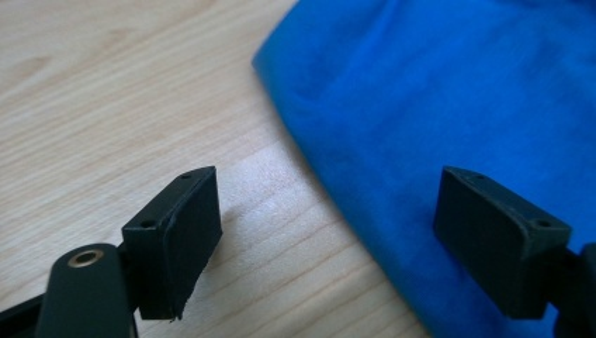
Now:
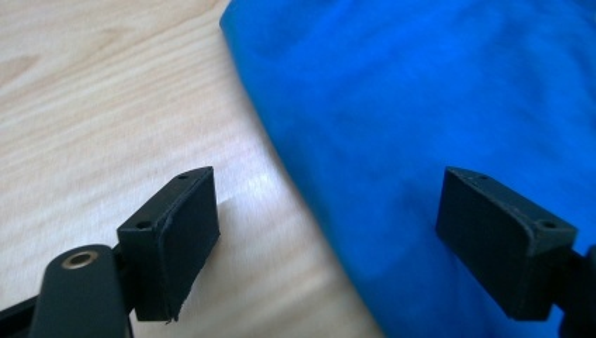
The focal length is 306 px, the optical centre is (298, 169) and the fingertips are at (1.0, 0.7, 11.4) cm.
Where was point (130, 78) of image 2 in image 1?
[134, 71]
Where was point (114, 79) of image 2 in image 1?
[119, 73]
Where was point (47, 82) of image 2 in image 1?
[58, 79]
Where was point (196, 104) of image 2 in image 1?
[194, 93]
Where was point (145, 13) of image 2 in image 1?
[146, 14]
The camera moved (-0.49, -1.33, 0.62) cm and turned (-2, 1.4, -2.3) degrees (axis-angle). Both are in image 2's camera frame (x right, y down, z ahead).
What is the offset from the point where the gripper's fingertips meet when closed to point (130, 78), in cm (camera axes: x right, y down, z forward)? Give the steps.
In image 1: (134, 71)
Lens distortion: small
Corrected for the turn = (134, 71) rotated by (2, -1.4, 2.3) degrees = (127, 51)
Parallax in y = 51 - 78 = -27 px
Pixels from centre = 51 - 169 = -118 px
Depth = (focal length · move down - pixels from centre · move ahead) / parallax = (306 · (-1.33) - (-118) · 0.62) / (-27) = (-406.98 - (-73.16)) / (-27) = -333.82 / (-27) = 12.4 cm
Right of the camera = (x - centre x) · depth / focal length = (130 - 298) · 12.4 / 306 = -6.8 cm
Down from the camera = (y - centre y) · depth / focal length = (78 - 169) · 12.4 / 306 = -3.7 cm
Offset = (right, down, depth) - fingertips = (-6.8, -3.7, 12.4) - (1.0, 0.7, 11.4) = (-7.8, -4.4, 1.0) cm
Between the fingers? no
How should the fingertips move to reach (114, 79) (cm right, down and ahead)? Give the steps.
In image 1: (119, 73)
Lens distortion: small
Corrected for the turn = (119, 73) rotated by (2, -1.4, 2.3) degrees = (111, 52)
Parallax in y = 52 - 79 = -27 px
Pixels from centre = 52 - 169 = -117 px
Depth = (focal length · move down - pixels from centre · move ahead) / parallax = (306 · (-1.33) - (-117) · 0.62) / (-27) = (-406.98 - (-72.54)) / (-27) = -334.44 / (-27) = 12.4 cm
Right of the camera = (x - centre x) · depth / focal length = (114 - 298) · 12.4 / 306 = -7.5 cm
Down from the camera = (y - centre y) · depth / focal length = (79 - 169) · 12.4 / 306 = -3.6 cm
Offset = (right, down, depth) - fingertips = (-7.5, -3.6, 12.4) - (1.0, 0.7, 11.4) = (-8.5, -4.3, 1.0) cm
Between the fingers? no
